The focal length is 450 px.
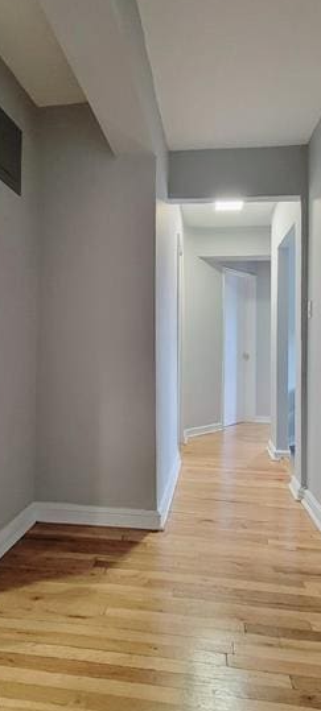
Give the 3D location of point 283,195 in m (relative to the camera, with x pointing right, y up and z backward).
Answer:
(0.89, 1.16, -3.23)

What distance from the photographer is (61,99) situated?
2.63m

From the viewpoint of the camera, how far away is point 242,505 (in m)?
3.16

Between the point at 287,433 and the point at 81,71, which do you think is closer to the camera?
the point at 81,71

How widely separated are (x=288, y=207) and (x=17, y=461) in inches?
114

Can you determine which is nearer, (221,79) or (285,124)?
(221,79)

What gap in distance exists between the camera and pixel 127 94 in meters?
2.00

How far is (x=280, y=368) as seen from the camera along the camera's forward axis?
4.53m

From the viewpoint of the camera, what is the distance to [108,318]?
274 centimetres

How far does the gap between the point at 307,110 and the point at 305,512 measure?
8.51ft

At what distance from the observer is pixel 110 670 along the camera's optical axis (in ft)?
5.09

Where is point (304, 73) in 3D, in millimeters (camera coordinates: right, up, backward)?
(775, 1527, -2391)

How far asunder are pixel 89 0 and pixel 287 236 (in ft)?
9.15

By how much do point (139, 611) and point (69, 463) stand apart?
3.61 ft

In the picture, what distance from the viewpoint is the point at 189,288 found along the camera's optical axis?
5385 millimetres

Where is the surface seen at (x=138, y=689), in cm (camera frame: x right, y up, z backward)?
(-7, -107, -147)

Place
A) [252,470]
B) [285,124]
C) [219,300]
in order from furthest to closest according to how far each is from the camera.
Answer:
[219,300] → [252,470] → [285,124]

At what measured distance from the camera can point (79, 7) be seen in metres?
1.51

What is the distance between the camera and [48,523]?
2.83 m

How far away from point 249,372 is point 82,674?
5.40 meters

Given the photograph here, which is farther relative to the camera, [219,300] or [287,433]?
[219,300]

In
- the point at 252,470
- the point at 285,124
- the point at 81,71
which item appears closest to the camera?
the point at 81,71

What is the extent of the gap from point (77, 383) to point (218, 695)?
1746 mm
